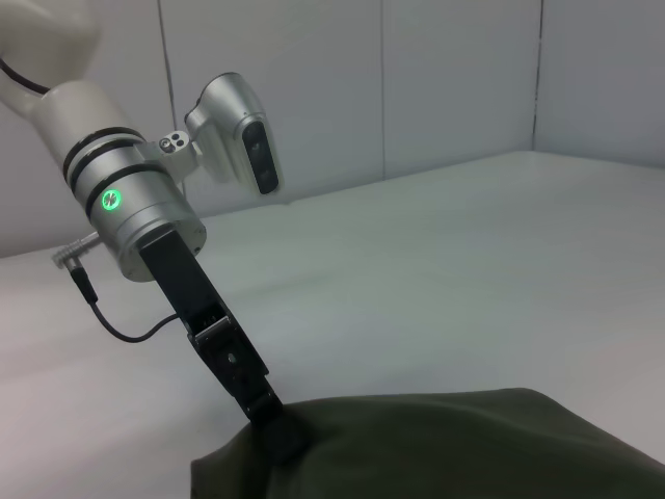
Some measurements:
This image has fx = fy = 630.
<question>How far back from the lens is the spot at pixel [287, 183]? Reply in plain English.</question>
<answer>Close to 1.053 m.</answer>
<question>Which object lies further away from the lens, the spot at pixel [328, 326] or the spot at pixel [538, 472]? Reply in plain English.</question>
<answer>The spot at pixel [328, 326], I'd say.</answer>
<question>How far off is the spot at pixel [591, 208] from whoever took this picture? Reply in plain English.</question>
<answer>About 0.914 m from the camera.</answer>
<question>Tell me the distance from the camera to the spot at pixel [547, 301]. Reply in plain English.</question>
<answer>0.611 m, roughly.</answer>
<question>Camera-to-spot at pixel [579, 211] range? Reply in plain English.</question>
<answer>Close to 0.900 m.</answer>
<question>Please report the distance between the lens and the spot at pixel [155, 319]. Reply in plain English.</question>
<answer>It's roughly 0.622 m from the lens.</answer>
